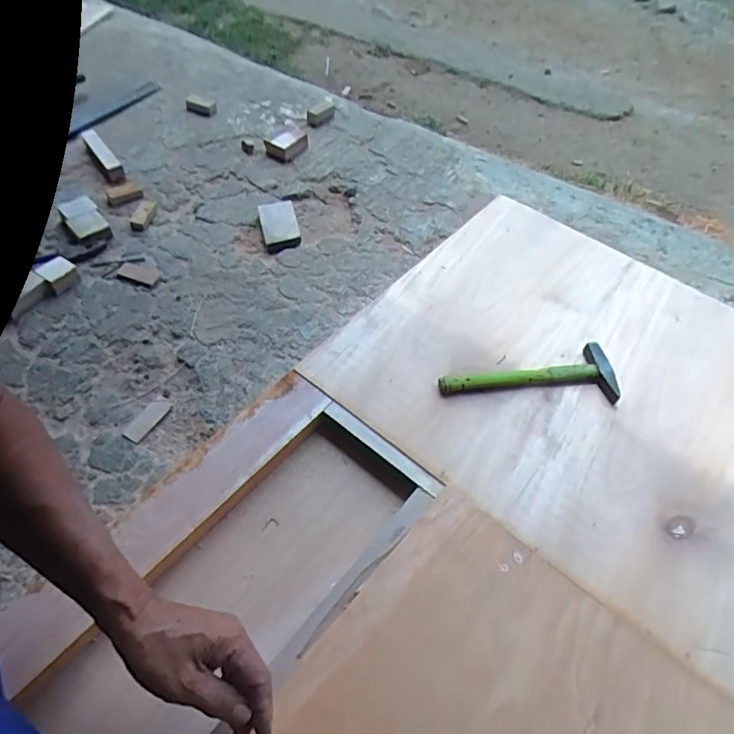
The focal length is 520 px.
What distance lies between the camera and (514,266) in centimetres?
84.4

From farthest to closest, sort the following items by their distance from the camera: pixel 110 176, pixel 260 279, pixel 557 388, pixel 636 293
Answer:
pixel 110 176, pixel 260 279, pixel 636 293, pixel 557 388

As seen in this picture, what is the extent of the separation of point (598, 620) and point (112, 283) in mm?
893

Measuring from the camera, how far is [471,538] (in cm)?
58.4

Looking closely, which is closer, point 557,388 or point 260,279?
point 557,388

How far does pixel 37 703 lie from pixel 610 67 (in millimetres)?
2112

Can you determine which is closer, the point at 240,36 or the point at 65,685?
the point at 65,685

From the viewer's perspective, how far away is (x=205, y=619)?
42.8 centimetres

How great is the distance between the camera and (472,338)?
751mm

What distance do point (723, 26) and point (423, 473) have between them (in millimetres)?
2469

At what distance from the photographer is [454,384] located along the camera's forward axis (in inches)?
27.37

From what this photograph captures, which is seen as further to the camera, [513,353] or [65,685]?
[513,353]

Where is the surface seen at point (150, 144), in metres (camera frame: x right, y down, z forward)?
(-0.476, -0.489, 1.144)

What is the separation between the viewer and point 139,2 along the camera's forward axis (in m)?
1.83

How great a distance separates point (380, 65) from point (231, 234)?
3.252 ft

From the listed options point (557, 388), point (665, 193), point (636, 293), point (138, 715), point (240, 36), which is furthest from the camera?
point (240, 36)

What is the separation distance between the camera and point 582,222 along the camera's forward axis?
1080mm

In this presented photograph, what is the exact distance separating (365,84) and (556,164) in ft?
2.01

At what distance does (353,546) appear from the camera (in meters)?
0.60

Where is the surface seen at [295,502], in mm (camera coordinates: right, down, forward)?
(-87, 165, 633)

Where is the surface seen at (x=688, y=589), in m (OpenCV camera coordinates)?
(0.347, 0.240, 0.562)

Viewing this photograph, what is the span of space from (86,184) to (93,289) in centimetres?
30.9

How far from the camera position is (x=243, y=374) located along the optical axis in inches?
32.63
